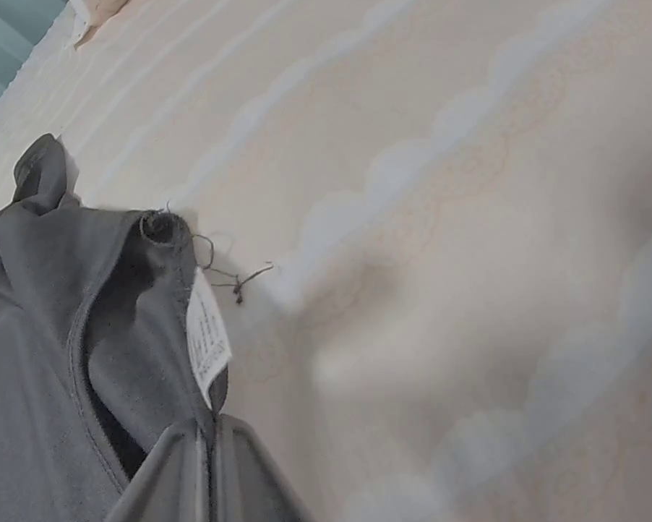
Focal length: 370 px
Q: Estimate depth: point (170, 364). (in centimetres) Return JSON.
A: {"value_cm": 12.0}
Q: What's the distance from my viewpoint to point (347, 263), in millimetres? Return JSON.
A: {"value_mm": 121}
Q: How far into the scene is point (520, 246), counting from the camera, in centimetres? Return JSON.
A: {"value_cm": 10.0}
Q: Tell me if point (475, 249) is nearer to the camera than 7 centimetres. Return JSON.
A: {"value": false}
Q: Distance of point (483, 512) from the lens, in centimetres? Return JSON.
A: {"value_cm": 8.2}
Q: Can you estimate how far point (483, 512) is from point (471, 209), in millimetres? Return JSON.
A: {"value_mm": 77}
